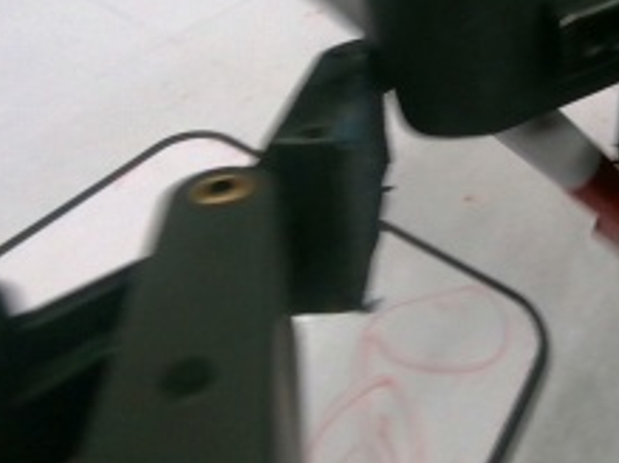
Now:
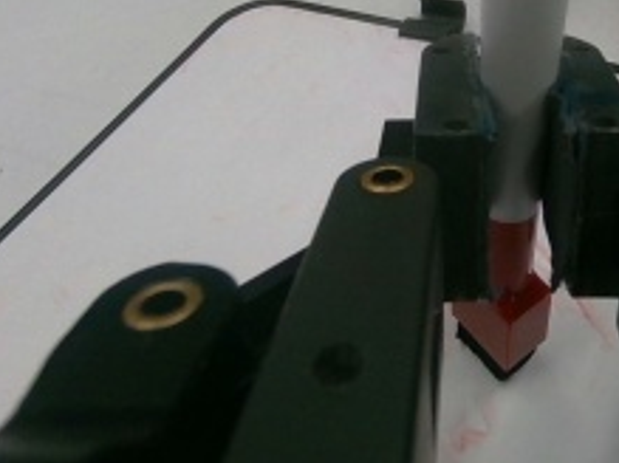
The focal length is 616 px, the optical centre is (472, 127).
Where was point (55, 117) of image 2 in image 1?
out of view
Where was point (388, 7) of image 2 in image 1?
hidden
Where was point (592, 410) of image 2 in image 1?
out of view
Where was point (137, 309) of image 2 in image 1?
on the gripper
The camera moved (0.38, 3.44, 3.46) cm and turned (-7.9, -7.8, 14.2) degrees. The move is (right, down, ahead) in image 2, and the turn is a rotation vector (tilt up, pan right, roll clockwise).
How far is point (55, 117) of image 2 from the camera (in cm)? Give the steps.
In image 1: out of view, so can't triangulate
Depth by eye ~ 19.1 cm
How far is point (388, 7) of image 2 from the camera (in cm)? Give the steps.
In image 1: hidden, so can't triangulate
Depth by eye ~ 21.5 cm
